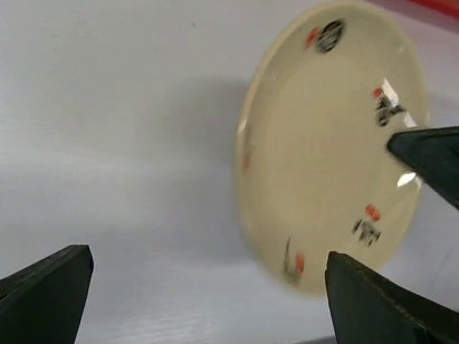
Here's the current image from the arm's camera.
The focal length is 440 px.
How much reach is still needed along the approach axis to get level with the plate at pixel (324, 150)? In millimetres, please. 103 mm
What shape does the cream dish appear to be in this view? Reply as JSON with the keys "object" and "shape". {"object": "cream dish", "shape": "oval"}
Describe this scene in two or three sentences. A cream dish with small dark and red decorations around its rim sits on a pale, plain surface. Dark gripper fingers show at the lower corners, and another dark object reaches in from the right over the dish's edge. A bit of red is visible in the top right corner.
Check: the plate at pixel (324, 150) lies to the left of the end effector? no
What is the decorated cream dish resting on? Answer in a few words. A pale grey-white surface
